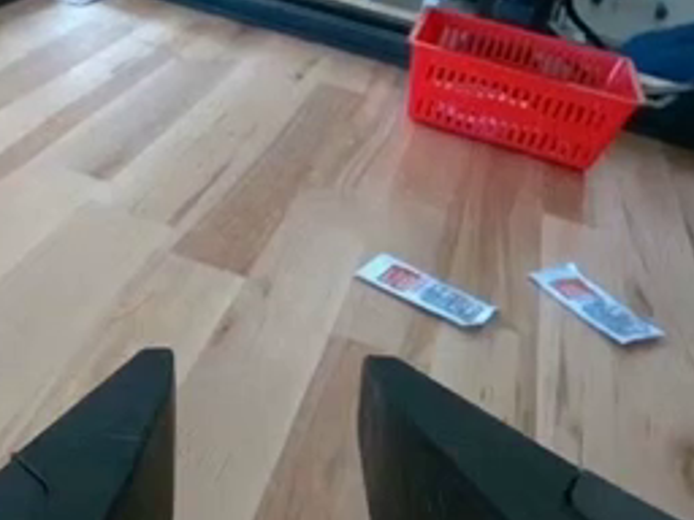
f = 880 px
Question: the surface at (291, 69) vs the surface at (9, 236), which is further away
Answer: surface at (291, 69)

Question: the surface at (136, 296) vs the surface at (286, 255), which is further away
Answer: surface at (286, 255)

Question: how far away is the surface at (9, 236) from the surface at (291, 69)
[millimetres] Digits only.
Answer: 333

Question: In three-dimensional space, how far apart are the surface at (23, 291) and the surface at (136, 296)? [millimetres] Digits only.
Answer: 48

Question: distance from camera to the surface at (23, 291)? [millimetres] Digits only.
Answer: 351

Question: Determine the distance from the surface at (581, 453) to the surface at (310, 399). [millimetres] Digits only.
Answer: 107

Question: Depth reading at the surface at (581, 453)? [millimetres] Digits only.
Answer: 357

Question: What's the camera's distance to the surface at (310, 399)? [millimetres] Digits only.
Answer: 340

